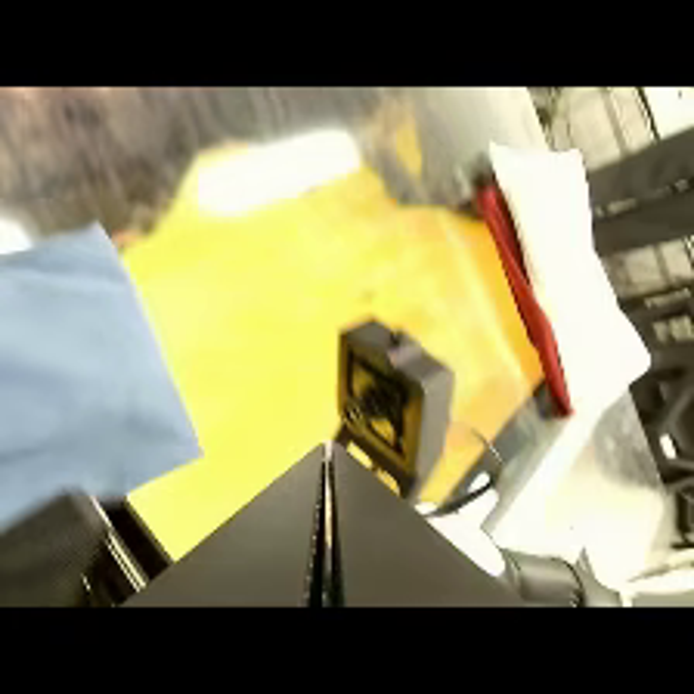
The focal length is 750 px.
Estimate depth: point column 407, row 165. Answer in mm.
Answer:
approx. 833 mm
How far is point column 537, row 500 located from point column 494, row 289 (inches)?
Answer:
approx. 10.4 in
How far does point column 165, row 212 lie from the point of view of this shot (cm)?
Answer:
approx. 56.2 cm
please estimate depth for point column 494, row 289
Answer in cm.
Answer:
approx. 93.3 cm
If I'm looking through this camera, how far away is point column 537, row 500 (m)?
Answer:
approx. 0.892 m
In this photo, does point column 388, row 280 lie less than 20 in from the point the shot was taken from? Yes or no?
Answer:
no
